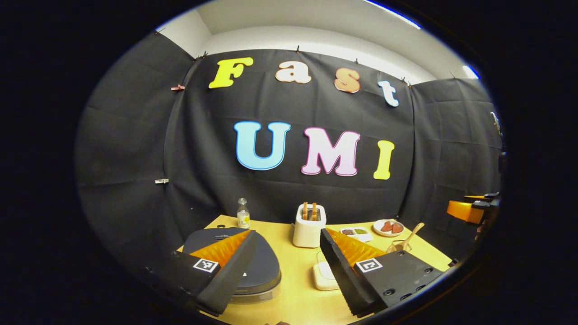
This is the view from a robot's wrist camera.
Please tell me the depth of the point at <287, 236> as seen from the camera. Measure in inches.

25.2 inches

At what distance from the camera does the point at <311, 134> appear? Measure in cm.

80.1 centimetres

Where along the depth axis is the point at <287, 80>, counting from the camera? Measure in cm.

78.0 centimetres

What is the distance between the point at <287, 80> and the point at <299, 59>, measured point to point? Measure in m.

0.255 metres

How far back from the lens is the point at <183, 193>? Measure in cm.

76.3 centimetres

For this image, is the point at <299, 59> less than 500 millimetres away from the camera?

no

